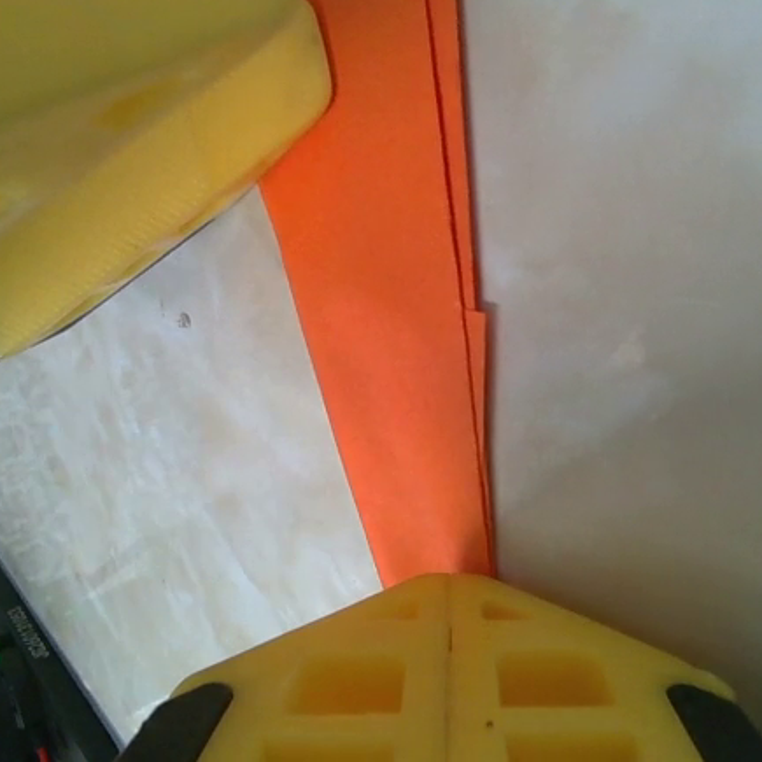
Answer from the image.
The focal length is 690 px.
Q: I need to point straight at the folded bright orange paper plane near x=389, y=361. How much left/right, how much up/down?
A: 0.3 inches to the left, 1.2 inches up.
Q: Estimate depth: the folded bright orange paper plane near x=389, y=361.
A: Roughly 3.7 inches.
